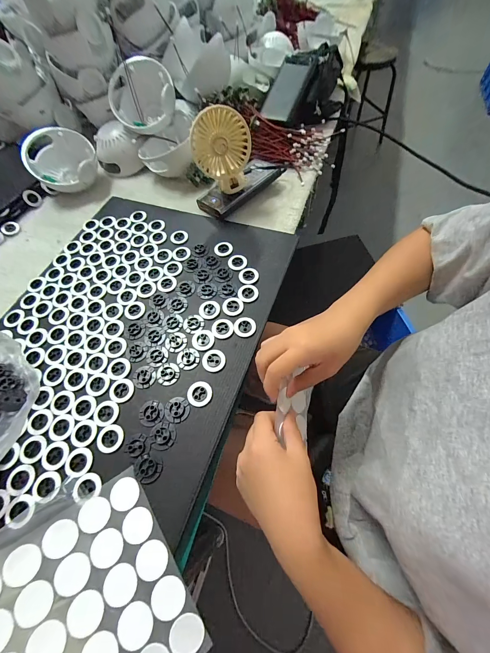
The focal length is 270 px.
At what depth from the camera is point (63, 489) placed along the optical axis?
0.26 m

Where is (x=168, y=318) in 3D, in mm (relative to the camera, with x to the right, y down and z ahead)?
(-103, -11, 361)

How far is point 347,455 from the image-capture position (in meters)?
0.39

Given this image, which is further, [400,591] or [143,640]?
[400,591]

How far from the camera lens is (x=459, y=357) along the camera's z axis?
0.768 ft

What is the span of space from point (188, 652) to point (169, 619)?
1.08 inches

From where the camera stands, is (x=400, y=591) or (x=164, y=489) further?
(x=400, y=591)

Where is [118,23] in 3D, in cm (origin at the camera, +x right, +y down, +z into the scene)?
(-20.9, -50.1, 44.4)

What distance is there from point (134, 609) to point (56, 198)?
24.40 inches

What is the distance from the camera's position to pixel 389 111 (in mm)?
2024

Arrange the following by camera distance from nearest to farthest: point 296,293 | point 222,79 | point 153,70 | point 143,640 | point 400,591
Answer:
point 143,640, point 400,591, point 153,70, point 222,79, point 296,293

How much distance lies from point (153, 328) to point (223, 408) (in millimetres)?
144

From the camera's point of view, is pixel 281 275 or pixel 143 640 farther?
pixel 281 275

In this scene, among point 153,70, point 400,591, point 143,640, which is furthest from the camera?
point 153,70

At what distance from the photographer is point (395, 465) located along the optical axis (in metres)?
0.24

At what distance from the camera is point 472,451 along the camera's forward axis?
0.20 meters

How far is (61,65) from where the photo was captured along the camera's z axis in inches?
18.18

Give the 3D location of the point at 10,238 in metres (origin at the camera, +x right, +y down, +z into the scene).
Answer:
(-0.405, -0.152, 0.464)

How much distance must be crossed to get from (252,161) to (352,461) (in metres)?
0.53

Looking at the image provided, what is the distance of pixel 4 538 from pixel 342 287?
0.93 metres

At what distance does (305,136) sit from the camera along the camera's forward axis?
0.54 m

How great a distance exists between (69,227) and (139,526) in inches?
18.75

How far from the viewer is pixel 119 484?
0.27m
